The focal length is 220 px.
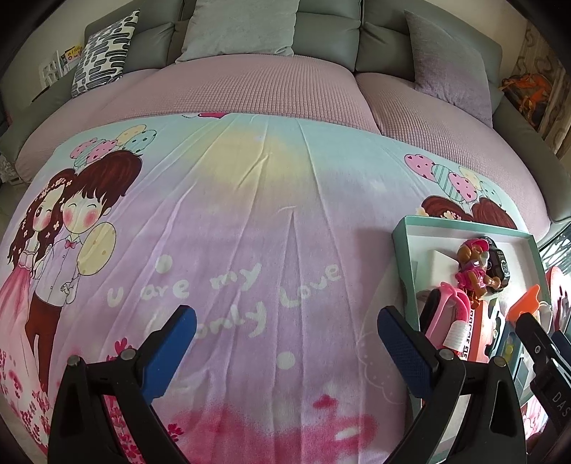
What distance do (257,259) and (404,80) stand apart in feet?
2.77

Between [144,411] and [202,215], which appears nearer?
[144,411]

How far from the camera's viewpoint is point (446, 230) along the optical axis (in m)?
0.19

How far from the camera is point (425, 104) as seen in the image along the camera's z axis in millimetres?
443

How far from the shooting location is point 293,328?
15.6 centimetres

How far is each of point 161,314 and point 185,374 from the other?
0.173ft

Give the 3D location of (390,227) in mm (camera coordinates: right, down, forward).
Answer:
(107, -6, 208)

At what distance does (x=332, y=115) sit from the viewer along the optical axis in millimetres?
357

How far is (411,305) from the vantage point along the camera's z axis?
0.15 metres

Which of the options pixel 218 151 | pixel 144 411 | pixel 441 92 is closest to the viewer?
pixel 144 411

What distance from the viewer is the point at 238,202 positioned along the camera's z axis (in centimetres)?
21.3

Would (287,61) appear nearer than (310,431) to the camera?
No

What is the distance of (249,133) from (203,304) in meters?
0.22

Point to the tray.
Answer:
(403, 249)

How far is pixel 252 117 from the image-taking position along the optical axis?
304 millimetres

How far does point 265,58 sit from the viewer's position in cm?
50.7

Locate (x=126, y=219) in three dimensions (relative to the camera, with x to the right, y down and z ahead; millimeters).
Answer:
(-171, -17, 195)

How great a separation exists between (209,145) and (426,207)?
28.0 cm
